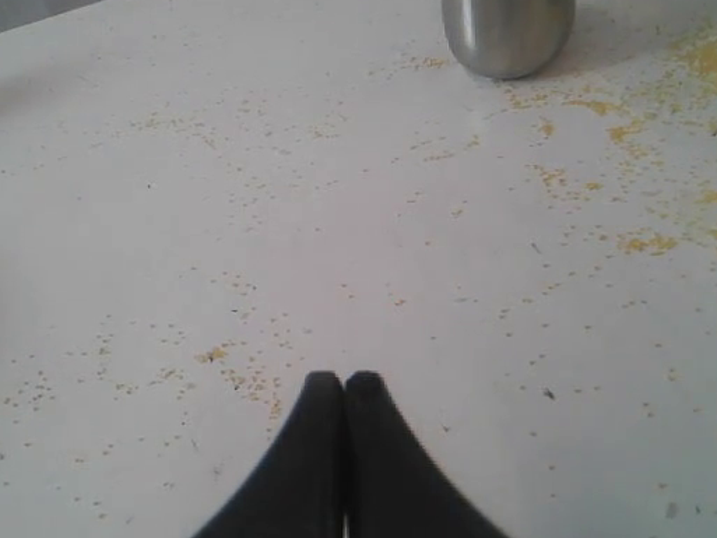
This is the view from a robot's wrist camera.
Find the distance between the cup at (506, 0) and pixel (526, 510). Straight line: 25.5 centimetres.
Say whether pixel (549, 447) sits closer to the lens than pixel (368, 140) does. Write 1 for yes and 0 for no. 1
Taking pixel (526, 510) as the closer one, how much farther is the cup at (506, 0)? Close to 12.8 centimetres.
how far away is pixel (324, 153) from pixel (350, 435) I get 31.9 centimetres.
